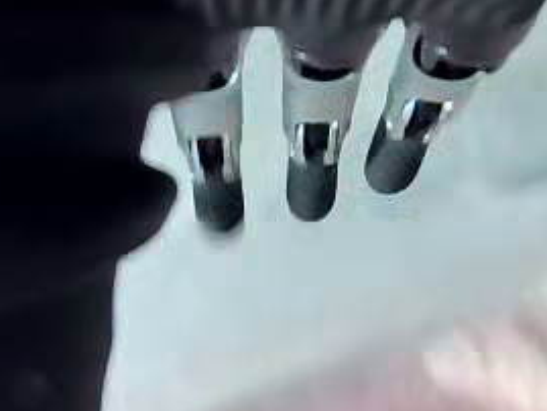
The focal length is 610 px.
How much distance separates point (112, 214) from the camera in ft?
0.191

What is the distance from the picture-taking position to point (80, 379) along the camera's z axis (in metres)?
0.059

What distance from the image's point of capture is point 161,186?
66 millimetres

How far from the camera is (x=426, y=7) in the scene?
8.2 centimetres

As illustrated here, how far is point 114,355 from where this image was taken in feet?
0.608

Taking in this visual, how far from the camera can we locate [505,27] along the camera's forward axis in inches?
3.62

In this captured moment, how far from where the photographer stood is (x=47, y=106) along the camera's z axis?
0.052m

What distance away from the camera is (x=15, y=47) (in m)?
0.049
